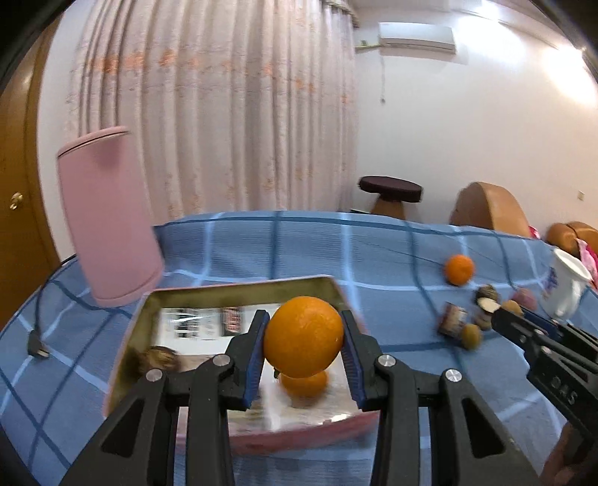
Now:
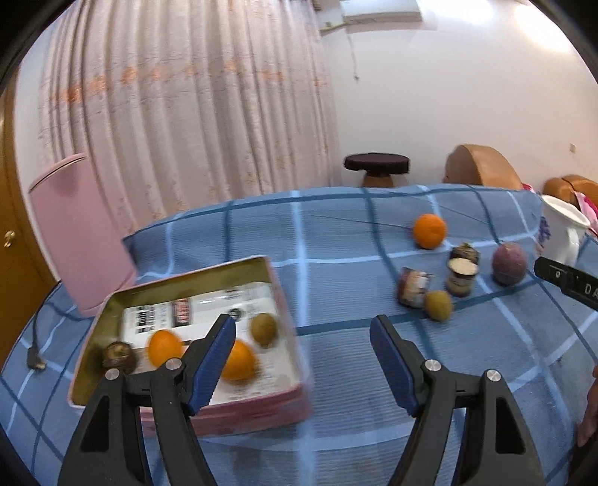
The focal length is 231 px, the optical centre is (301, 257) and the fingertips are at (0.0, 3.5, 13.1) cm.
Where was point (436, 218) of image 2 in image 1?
[467, 259]
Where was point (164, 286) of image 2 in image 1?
[213, 291]
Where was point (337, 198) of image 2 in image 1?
[382, 228]
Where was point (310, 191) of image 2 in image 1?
[358, 217]
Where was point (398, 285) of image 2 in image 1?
[439, 316]
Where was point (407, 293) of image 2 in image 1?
[449, 324]
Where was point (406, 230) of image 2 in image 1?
[440, 266]
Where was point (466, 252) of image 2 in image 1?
[490, 292]
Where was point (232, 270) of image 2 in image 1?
[292, 285]
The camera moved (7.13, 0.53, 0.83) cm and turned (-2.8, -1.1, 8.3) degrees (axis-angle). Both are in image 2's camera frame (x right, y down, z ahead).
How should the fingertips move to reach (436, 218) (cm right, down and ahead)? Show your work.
Match in image 1: (467, 259)
Lens distortion: too large to triangulate
Estimated depth ≈ 26.5 cm
Right of the camera ≈ 18.0 cm
Down from the camera ≈ -5.3 cm
From the fingertips = (right, down, depth) − fingertips = (18.0, -5.3, 26.5) − (0.0, 3.5, 13.1) = (18.0, -8.8, 13.4) cm
Would closing now pinch that exact spot? no
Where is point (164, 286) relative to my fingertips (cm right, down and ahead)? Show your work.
Match in image 1: (213, 291)
Lens distortion: too large to triangulate
Estimated depth ≈ 21.7 cm
Right of the camera ≈ -14.8 cm
Down from the camera ≈ 3.1 cm
From the fingertips = (right, down, depth) − fingertips = (-14.8, 3.1, 21.7) − (0.0, 3.5, 13.1) = (-14.8, -0.4, 8.6) cm
Would closing now pinch that exact spot? no
